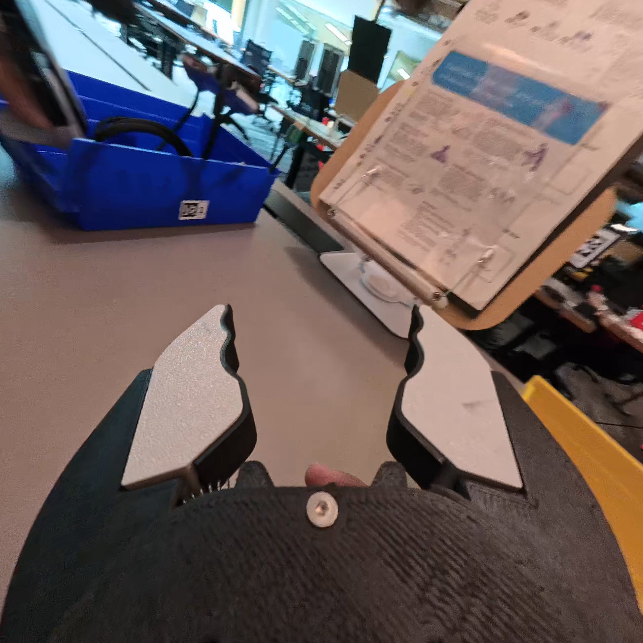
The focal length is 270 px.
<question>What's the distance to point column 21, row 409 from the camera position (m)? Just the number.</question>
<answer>0.176</answer>
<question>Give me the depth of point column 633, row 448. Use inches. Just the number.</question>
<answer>84.7</answer>
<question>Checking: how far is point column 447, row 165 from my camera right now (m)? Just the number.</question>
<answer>0.367</answer>
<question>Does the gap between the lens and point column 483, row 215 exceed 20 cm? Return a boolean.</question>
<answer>True</answer>
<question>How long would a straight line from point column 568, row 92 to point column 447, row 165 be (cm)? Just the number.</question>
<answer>15.2</answer>
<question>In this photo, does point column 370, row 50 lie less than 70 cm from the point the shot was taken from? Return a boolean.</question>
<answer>False</answer>
